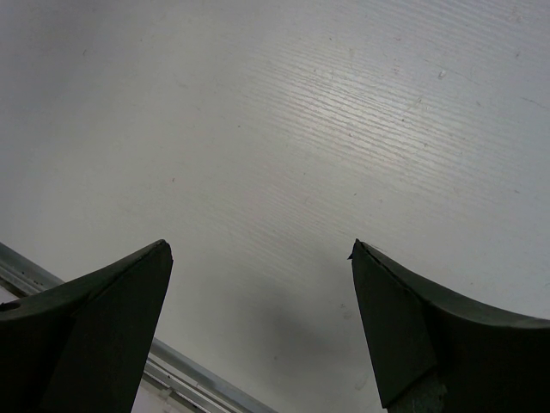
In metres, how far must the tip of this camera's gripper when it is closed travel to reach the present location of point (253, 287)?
0.129

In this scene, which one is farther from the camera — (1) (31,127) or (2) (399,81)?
(1) (31,127)

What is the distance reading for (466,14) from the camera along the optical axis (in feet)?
0.743

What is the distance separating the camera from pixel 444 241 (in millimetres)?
235

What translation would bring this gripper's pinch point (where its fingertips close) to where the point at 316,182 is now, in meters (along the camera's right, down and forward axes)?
(0.038, -0.038, 0.105)

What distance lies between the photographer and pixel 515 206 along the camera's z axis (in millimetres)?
224

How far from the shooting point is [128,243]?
295 mm

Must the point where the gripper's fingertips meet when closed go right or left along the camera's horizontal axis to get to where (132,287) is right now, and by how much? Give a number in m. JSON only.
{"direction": "left", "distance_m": 0.040}

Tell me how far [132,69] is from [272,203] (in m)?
0.169

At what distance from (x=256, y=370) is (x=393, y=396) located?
19.5 centimetres

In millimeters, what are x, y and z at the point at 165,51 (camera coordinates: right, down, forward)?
(-92, -134, 279)

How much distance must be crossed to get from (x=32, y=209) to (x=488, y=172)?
0.390 metres

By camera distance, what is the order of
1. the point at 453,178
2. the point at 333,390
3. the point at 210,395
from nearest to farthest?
the point at 453,178
the point at 333,390
the point at 210,395

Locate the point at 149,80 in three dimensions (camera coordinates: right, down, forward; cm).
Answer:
(-10.7, -11.1, 28.4)

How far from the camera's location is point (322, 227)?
255 mm

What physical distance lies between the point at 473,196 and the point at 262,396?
221mm

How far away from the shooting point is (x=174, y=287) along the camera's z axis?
286mm

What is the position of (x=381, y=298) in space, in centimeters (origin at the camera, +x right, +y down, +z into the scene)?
(3.5, 2.8, 10.9)

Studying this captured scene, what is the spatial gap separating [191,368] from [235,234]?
0.123 meters

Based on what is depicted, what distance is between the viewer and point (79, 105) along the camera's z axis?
0.302 meters

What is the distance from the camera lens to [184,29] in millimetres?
275

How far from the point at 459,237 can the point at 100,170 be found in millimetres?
298

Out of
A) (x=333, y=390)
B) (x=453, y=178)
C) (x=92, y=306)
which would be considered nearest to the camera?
(x=92, y=306)

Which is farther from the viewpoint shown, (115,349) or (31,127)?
(31,127)

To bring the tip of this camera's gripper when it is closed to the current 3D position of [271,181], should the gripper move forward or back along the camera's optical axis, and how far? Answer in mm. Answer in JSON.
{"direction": "forward", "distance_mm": 113}

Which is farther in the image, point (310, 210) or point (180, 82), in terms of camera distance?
point (180, 82)

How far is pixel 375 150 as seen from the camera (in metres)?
0.244
